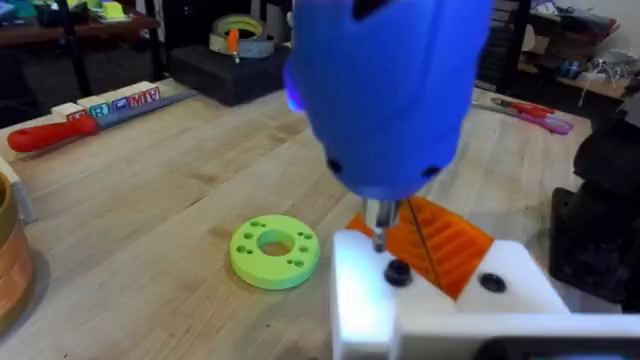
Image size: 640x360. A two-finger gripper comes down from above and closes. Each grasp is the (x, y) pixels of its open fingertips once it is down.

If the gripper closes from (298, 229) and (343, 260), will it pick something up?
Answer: No

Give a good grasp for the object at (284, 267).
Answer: [[277, 254], [327, 257]]

